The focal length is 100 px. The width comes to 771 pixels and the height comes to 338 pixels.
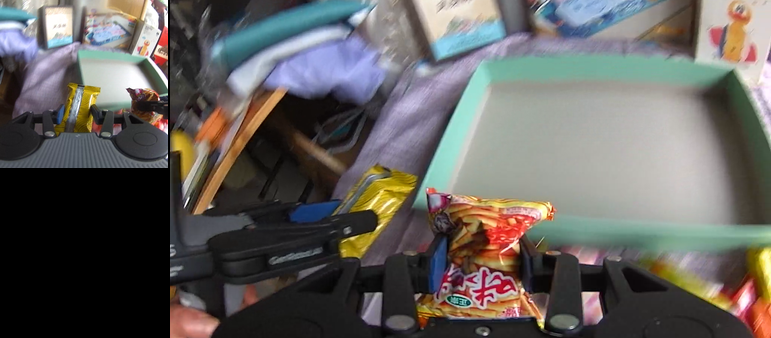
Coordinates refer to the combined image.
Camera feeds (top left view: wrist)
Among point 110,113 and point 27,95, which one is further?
point 27,95

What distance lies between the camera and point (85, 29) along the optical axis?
45.5cm

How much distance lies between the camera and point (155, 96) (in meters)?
0.14

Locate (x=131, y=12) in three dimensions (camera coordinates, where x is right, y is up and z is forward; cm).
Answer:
(30.8, 44.2, 42.5)

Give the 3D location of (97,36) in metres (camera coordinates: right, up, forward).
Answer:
(0.078, 0.266, 0.492)

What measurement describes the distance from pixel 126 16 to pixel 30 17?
1.557 ft

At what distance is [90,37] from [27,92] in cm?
42.6

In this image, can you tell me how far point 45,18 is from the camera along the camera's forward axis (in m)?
0.33

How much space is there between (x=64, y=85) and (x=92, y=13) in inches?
15.09

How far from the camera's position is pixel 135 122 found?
0.08 metres

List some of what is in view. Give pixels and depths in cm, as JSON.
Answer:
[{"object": "purple striped cloth", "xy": [45, 80], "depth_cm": 29.5}, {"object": "yellow snack packet", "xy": [80, 103], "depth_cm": 14.2}, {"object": "chips bag", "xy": [144, 98], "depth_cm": 15.0}, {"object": "green tray", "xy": [154, 72], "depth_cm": 39.0}]

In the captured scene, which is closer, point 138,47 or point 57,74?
point 57,74

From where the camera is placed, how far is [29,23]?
0.780 ft

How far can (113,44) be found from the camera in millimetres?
536

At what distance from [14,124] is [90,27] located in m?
0.52

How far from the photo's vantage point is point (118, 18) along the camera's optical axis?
415 millimetres

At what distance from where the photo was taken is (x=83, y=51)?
0.37 metres

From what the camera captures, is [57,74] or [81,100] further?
[57,74]
